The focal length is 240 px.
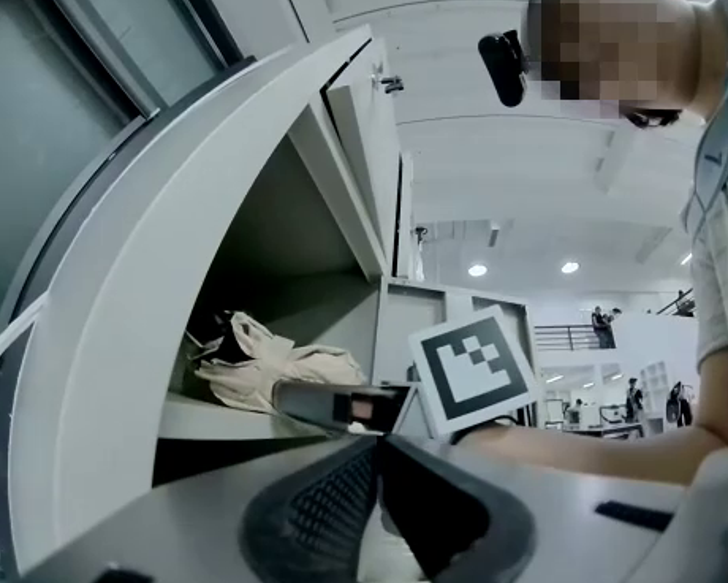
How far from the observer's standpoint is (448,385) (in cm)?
12.8

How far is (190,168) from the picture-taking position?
7.6 cm

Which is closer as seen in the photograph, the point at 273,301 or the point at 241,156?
the point at 241,156

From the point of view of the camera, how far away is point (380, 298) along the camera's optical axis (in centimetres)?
33.5

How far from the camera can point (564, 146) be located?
122.4 cm

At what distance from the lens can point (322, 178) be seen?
0.213 m

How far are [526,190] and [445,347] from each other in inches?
80.77

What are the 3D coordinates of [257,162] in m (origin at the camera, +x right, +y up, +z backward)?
(-0.055, 0.067, -0.113)

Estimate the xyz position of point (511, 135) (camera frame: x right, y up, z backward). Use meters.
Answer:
(0.944, 1.054, -1.288)

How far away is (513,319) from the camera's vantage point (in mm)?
347

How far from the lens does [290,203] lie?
263 mm

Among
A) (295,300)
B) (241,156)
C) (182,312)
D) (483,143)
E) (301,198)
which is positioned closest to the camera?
(182,312)

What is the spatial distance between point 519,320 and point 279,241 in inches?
15.40

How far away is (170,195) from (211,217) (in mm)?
20

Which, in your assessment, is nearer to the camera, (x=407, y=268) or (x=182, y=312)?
(x=182, y=312)

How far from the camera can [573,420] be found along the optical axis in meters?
1.815

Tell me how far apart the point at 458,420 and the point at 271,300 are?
0.371 metres

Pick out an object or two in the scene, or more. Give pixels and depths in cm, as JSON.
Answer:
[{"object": "shelf", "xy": [219, 422], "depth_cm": 12.5}]
